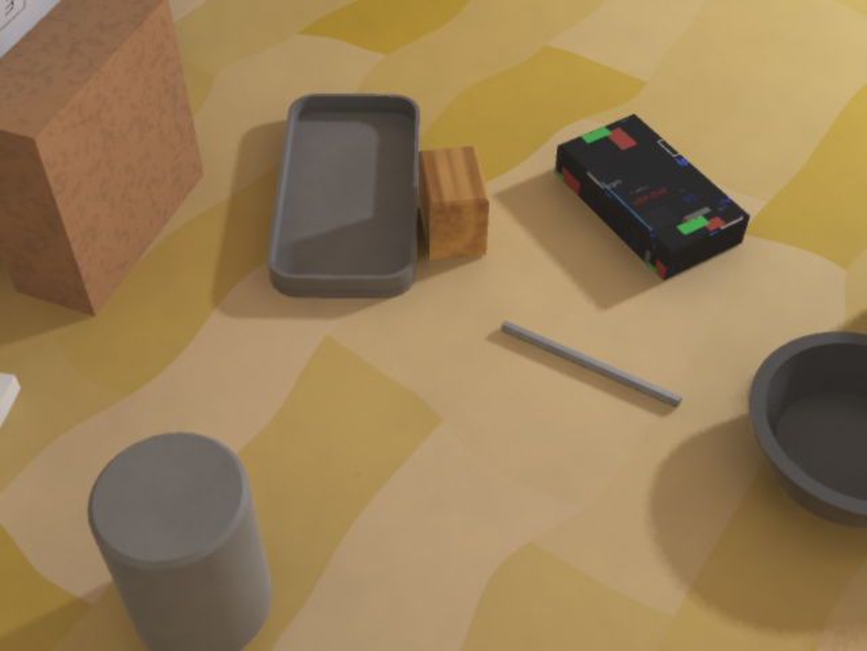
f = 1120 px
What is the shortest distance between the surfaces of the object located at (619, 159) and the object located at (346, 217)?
~5.0 centimeters.
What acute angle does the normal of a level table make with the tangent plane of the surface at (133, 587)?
~0°.
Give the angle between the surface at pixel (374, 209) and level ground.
~0°.
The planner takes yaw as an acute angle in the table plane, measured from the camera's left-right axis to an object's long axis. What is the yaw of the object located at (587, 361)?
~30°.
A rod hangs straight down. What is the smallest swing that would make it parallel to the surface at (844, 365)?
~23°.
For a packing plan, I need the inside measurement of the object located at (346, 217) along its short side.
~4.6 centimeters.
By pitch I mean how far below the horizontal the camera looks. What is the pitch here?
~49°.
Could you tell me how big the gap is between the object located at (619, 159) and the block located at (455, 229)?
~3.3 centimeters.
